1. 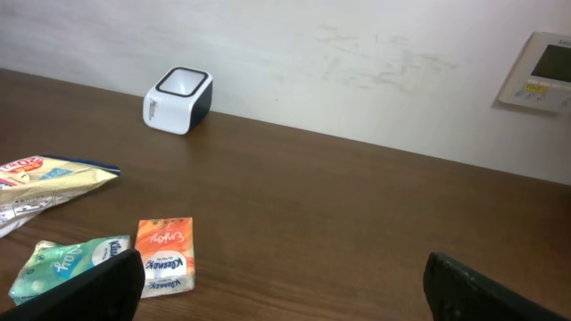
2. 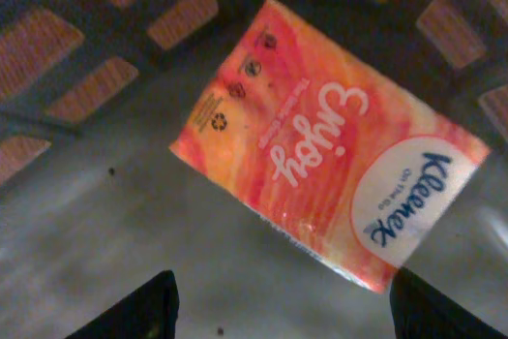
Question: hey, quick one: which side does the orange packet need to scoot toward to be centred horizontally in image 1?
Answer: Right

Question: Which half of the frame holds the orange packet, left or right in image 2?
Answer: Right

